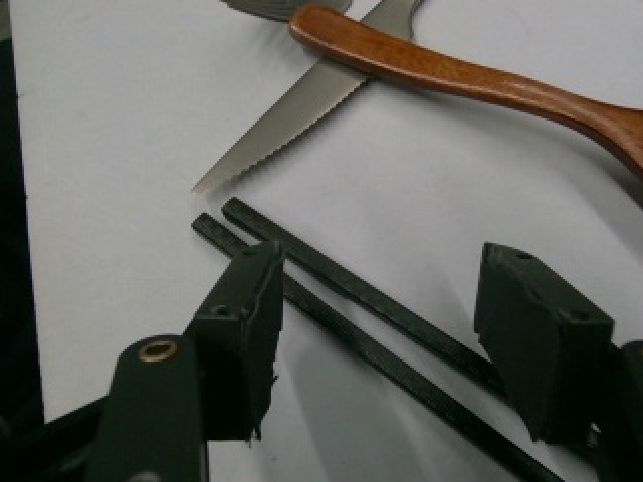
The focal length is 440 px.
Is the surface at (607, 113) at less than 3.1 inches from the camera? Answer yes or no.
no
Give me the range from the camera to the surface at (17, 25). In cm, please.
19.4 centimetres
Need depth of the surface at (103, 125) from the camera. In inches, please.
6.3 inches
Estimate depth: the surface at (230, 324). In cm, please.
6.8 centimetres
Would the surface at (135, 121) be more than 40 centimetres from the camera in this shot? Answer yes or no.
no
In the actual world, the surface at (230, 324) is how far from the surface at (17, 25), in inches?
8.0 inches
